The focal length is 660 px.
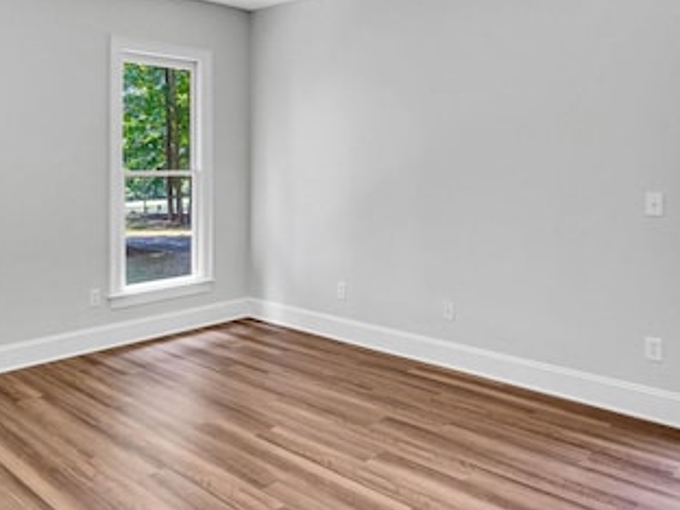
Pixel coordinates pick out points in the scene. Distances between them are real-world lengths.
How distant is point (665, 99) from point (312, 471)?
252 cm

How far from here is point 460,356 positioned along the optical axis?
14.5 feet

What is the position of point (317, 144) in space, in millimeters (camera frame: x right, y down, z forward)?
(-192, -852, 5024)

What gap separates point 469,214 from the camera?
4.30 meters

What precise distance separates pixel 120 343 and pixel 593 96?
3425 mm

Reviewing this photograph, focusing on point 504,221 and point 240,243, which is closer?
point 504,221

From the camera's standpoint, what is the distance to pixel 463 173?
430 centimetres

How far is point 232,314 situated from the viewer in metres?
5.52

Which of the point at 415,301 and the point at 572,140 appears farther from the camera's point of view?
the point at 415,301

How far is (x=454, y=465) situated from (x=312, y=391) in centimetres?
108

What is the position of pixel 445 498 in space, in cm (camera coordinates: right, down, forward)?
(39, 93, 278)

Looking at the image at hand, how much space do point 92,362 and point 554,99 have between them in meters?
3.28

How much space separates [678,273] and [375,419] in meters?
1.68

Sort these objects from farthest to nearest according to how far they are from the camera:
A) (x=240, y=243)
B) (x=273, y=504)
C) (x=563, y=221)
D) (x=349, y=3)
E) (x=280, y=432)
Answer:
(x=240, y=243) > (x=349, y=3) > (x=563, y=221) > (x=280, y=432) > (x=273, y=504)

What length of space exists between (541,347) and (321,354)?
1417 mm

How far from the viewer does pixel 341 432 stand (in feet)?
11.0

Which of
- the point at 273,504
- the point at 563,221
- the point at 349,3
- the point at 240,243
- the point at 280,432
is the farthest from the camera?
the point at 240,243

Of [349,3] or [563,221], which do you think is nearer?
[563,221]

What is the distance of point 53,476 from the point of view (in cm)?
275

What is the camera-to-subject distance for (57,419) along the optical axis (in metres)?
3.33

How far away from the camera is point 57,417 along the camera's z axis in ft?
11.0

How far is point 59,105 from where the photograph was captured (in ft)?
13.5

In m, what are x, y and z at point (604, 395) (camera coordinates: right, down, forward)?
(1.38, 0.72, 3.88)
